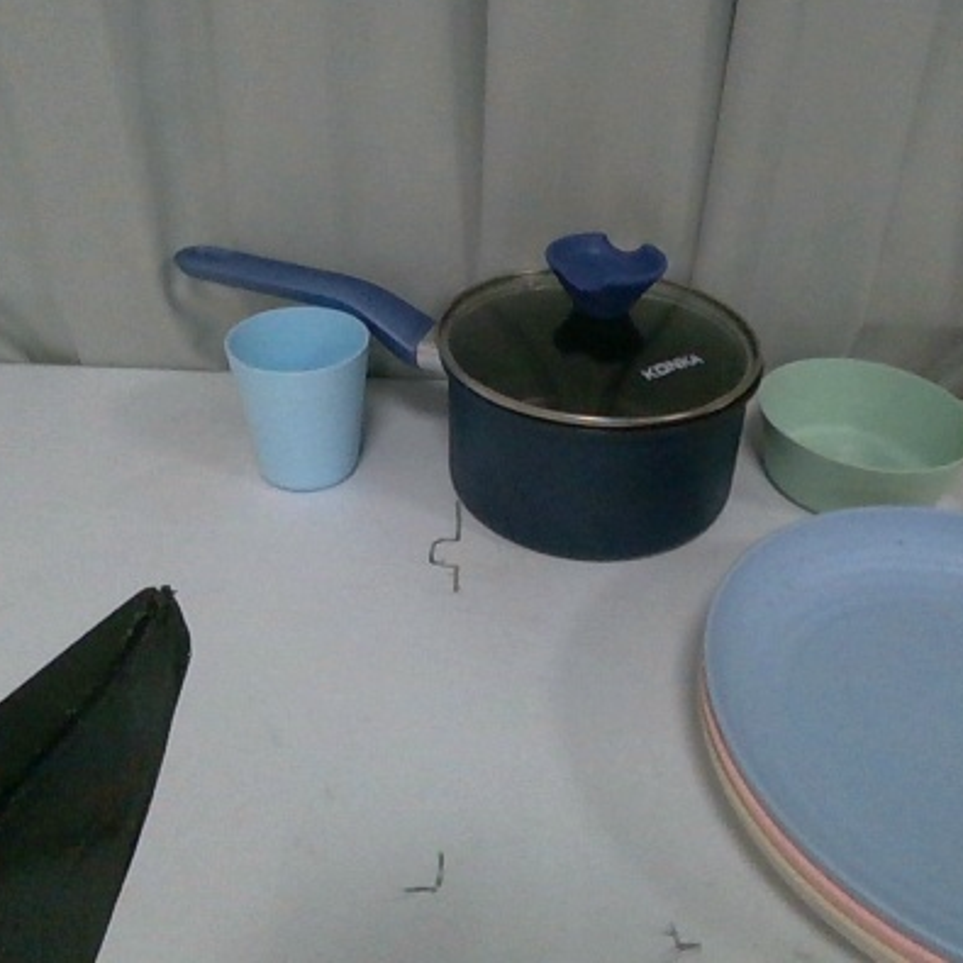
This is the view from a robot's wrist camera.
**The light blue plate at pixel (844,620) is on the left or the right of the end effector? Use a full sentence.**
From the hand's current position, the light blue plate at pixel (844,620) is to the right.

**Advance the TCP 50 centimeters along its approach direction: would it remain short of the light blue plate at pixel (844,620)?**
no

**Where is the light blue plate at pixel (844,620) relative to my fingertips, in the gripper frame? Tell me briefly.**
Shift 16.3 centimeters right, 24.5 centimeters down and 25.7 centimeters forward.

